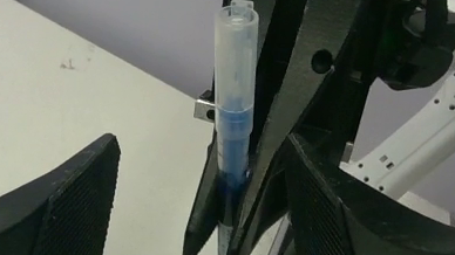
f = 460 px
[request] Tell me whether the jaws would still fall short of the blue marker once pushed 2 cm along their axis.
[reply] No
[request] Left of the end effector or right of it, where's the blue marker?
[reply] Right
